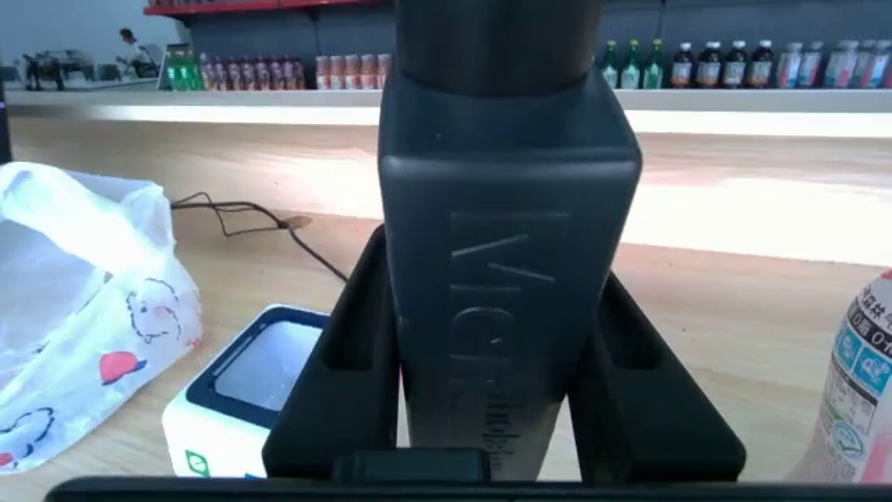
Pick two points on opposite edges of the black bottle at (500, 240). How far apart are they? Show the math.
Actual size ≈ 3.2 cm
Edge pixels: (388, 240), (618, 240)
Apparent size = 618 − 388 = 230 px
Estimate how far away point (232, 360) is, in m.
0.29
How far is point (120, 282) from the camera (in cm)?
38.0
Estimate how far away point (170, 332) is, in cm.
37.9
